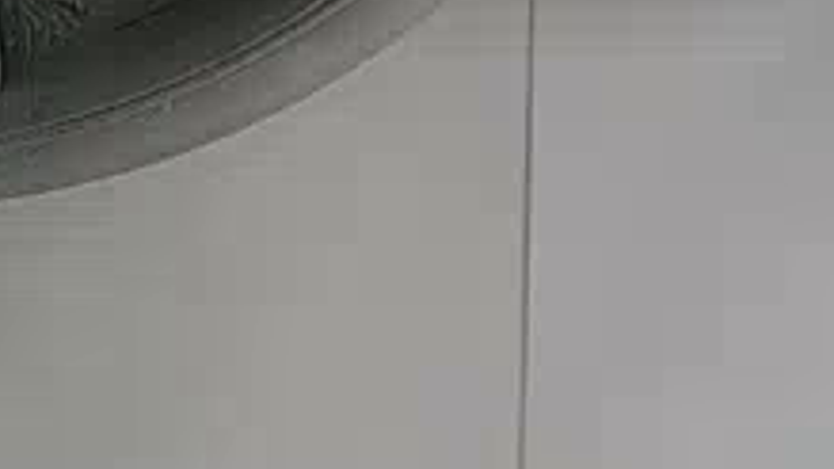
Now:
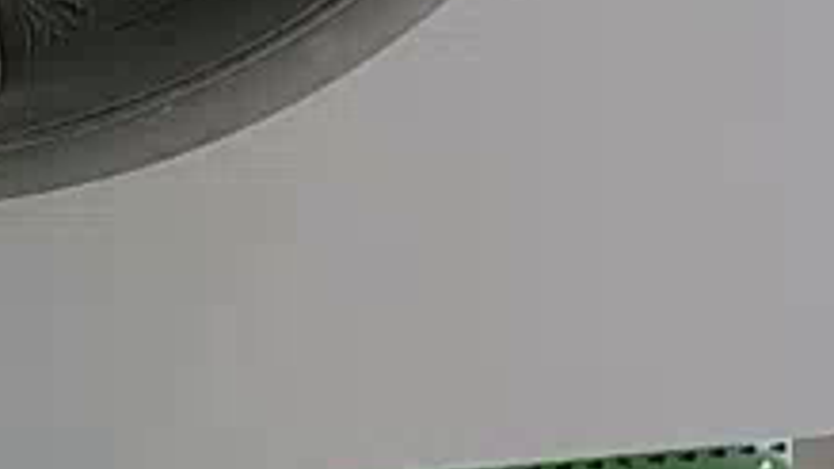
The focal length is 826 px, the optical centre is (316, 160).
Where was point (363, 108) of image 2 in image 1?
out of view
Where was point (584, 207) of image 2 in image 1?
out of view
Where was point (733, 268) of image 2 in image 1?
out of view
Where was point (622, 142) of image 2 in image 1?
out of view
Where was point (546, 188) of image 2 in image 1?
out of view
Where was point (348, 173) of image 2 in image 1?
out of view
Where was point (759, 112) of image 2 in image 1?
out of view
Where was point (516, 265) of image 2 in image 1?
out of view
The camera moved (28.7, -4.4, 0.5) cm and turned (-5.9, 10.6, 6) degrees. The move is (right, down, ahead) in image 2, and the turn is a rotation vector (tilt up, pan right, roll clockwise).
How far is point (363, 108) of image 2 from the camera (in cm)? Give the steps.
In image 1: out of view, so can't triangulate
Depth by eye ≈ 35.6 cm
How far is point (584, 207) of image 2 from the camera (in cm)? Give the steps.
In image 1: out of view, so can't triangulate
Depth by eye ≈ 36.2 cm
